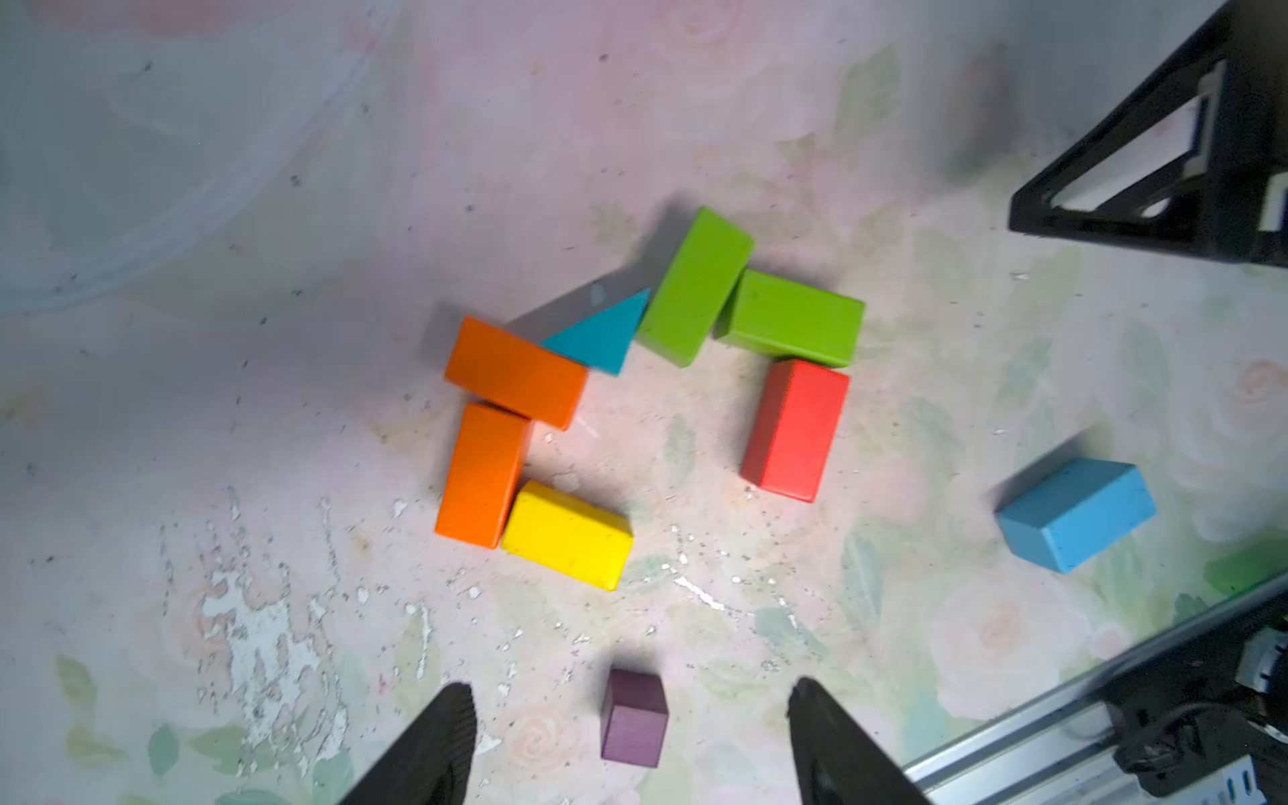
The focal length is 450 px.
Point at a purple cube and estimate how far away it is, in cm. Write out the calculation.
Position in the image: (632, 718)
Edge pixels: (601, 712), (667, 723)
Span in pixels = √((667 − 601)² + (723 − 712)²) = 67 px
True span ≈ 3.2 cm
Depth = focal length × true span / span in pixels = 450 × 3.2 / 67 = 21.5 cm
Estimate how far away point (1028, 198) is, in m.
0.179
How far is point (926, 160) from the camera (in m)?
0.232
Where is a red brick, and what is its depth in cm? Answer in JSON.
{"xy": [793, 430], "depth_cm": 21.0}
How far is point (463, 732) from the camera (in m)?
0.086
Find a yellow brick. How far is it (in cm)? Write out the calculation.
Position in the image: (565, 536)
Edge pixels: (510, 513), (627, 558)
Span in pixels = √((627 − 510)² + (558 − 513)²) = 125 px
True span ≈ 5.8 cm
Depth = focal length × true span / span in pixels = 450 × 5.8 / 125 = 20.9 cm
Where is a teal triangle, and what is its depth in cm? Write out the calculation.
Position in the image: (600, 337)
Edge pixels: (593, 315), (621, 371)
Span in pixels = √((621 − 593)² + (371 − 315)²) = 63 px
True span ≈ 2.6 cm
Depth = focal length × true span / span in pixels = 450 × 2.6 / 63 = 18.6 cm
